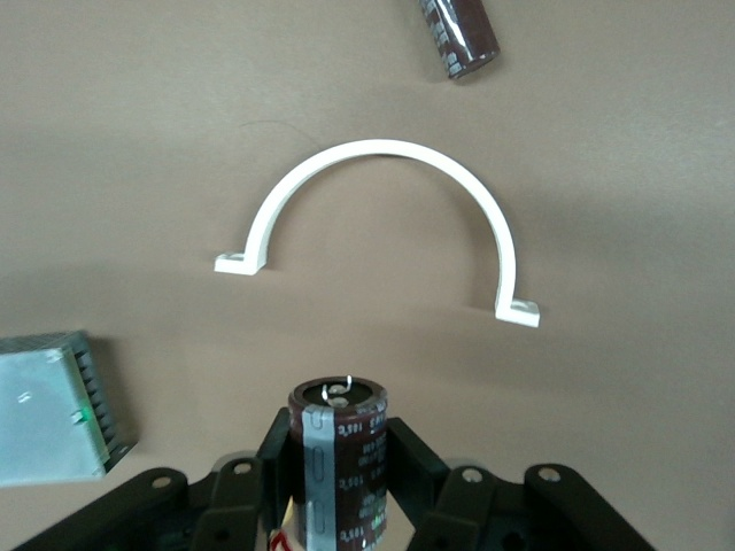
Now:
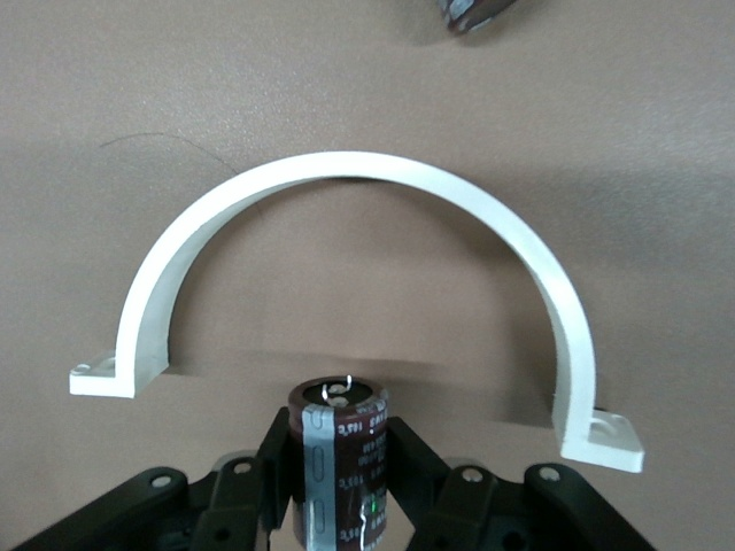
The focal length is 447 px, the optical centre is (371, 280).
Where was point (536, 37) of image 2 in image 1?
[497, 82]
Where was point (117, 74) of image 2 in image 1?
[254, 85]
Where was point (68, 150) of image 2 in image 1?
[218, 128]
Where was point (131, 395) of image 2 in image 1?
[252, 274]
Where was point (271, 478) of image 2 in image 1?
on the gripper
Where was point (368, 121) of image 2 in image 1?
[400, 123]
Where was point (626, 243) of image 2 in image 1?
[542, 203]
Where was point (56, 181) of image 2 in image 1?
[208, 146]
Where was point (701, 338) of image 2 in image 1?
[582, 260]
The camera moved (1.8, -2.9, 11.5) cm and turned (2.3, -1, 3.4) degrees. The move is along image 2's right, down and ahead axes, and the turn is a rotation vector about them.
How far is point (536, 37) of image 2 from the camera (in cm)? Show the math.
In image 1: (497, 82)
Lens distortion: small
Corrected for the turn = (497, 82) rotated by (-2.3, 1, -3.4) degrees = (492, 95)
Shift in y = 95 - 37 = 58 px
Pixels from centre = 95 - 280 = -185 px
Depth = (focal length × move down - pixels from centre × move ahead) / shift = (447 × (-2.9) - (-185) × 11.5) / 58 = (-1296.3 - (-2127.5)) / 58 = 831.2 / 58 = 14.3 cm
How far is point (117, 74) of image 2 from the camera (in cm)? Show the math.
In image 1: (254, 85)
Lens distortion: small
Corrected for the turn = (254, 85) rotated by (-2.3, 1, -3.4) degrees = (254, 114)
Shift in x = 254 - 117 = 137 px
Pixels from centre = 254 - 371 = -117 px
Depth = (focal length × move right - pixels from centre × move ahead) / shift = (447 × 1.8 - (-117) × 11.5) / 137 = (804.6 - (-1345.5)) / 137 = 2150.1 / 137 = 15.7 cm
